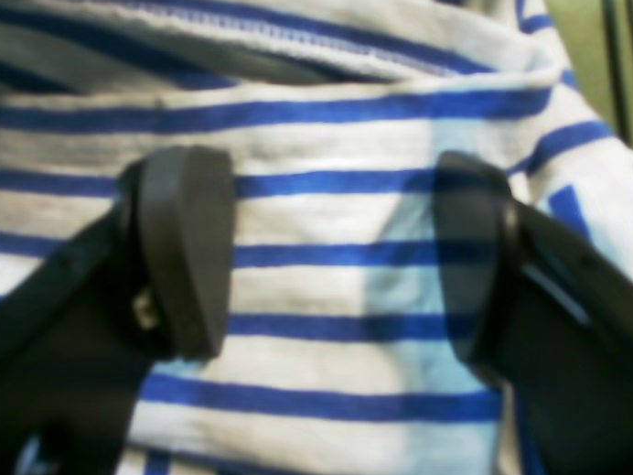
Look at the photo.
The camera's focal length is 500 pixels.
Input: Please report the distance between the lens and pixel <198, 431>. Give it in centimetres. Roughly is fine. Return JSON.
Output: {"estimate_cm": 12}
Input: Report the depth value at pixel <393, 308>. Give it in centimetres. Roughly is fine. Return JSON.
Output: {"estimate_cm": 12}
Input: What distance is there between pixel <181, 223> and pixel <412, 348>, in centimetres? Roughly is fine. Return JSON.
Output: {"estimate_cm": 6}
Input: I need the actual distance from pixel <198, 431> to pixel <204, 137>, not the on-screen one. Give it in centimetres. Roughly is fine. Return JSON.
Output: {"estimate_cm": 7}
